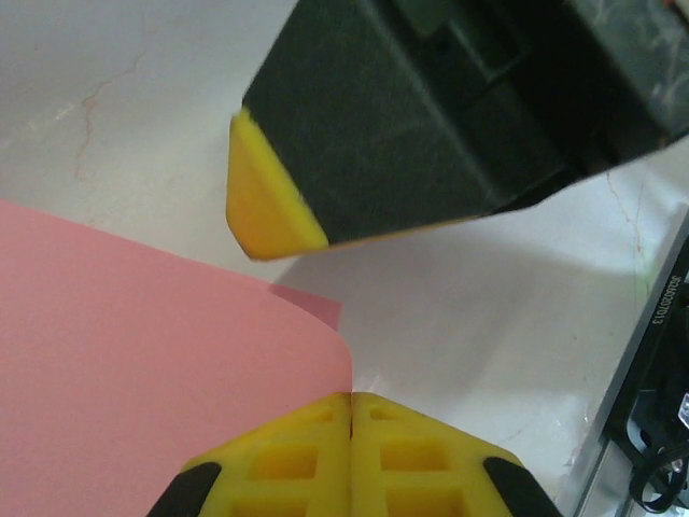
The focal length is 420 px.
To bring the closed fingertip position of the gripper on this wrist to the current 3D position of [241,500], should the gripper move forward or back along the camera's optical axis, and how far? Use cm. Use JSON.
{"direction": "back", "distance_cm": 3.5}

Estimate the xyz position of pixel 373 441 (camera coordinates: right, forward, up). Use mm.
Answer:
(5, 70, -30)

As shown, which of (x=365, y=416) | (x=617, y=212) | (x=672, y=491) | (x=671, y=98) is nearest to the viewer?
(x=671, y=98)

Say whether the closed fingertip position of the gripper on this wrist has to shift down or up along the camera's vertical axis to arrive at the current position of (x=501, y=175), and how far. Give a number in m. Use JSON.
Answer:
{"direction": "up", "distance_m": 0.051}

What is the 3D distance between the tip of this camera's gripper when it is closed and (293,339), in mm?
76

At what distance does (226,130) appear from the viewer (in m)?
0.171

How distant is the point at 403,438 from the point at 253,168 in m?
0.061

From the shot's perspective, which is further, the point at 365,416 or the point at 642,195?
the point at 642,195

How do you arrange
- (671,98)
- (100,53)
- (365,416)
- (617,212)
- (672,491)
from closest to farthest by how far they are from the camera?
(671,98) → (365,416) → (100,53) → (672,491) → (617,212)

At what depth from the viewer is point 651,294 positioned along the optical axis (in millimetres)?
270

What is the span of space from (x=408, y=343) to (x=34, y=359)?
13.7 cm

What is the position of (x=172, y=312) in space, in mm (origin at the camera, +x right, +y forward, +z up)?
(-61, 150, -20)

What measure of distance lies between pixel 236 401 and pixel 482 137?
0.404 feet

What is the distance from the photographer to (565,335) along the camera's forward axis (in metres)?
0.230

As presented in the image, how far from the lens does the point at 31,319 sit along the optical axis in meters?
0.132

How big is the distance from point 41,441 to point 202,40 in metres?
0.157

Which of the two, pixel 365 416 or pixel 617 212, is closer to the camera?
pixel 365 416

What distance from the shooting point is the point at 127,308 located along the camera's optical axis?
14.4 centimetres

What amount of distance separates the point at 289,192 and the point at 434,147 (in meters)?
0.030

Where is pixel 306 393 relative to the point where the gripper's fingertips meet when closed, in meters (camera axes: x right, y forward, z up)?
(-0.017, 0.071, -0.018)

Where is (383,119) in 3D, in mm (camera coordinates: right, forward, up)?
(7, 81, 26)

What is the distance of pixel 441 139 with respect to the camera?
0.078 metres

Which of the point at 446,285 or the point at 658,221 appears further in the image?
the point at 658,221

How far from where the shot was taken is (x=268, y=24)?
0.189m

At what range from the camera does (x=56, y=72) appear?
0.149 m

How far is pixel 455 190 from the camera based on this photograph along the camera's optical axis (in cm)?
7.8

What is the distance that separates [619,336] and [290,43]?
0.255 meters
